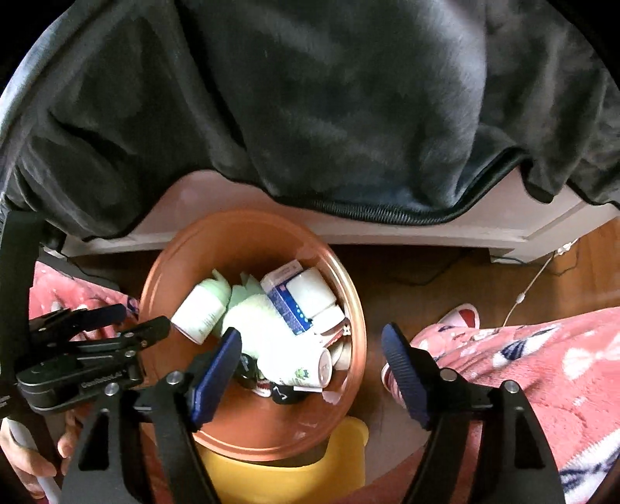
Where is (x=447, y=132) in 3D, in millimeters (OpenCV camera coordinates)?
(51, -52, 68)

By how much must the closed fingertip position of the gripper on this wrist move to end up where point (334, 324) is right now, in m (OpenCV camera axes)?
(0.025, 0.026, 0.135)

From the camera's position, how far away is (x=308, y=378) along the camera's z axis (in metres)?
0.26

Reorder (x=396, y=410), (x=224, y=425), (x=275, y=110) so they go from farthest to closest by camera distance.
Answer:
(x=396, y=410) → (x=224, y=425) → (x=275, y=110)

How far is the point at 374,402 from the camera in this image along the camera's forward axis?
1.278ft

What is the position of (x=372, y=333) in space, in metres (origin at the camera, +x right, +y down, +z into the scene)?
(0.110, 0.116, 0.412)

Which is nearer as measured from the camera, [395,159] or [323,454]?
[395,159]

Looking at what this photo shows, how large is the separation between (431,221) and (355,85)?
0.07 metres

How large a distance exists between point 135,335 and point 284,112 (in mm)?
157

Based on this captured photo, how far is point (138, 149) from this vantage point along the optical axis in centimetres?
12.0

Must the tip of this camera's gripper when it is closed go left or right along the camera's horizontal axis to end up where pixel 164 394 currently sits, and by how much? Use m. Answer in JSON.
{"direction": "left", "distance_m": 0.050}

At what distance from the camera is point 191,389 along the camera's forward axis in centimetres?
6.6

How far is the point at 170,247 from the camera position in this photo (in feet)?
0.73

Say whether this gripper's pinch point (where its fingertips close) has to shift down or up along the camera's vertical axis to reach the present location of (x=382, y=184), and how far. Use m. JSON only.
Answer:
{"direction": "up", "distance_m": 0.078}

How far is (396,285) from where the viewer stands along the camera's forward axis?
420mm

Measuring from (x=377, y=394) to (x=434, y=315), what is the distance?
0.600ft

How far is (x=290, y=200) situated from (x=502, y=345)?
0.597ft

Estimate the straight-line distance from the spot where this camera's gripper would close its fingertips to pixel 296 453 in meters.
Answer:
0.12

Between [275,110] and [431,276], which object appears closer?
[275,110]

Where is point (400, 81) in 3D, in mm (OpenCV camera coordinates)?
(31, -65, 59)

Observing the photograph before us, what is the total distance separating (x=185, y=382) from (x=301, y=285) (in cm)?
19.8

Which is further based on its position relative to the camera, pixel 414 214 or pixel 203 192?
pixel 203 192

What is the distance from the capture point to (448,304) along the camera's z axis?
0.40 meters

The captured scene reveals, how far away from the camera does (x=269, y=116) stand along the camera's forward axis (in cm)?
8.8

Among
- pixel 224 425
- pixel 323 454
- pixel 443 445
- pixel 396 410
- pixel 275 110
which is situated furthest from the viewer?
pixel 396 410

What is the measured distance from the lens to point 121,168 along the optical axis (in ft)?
0.41

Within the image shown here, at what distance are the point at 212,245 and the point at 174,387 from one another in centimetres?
21.3
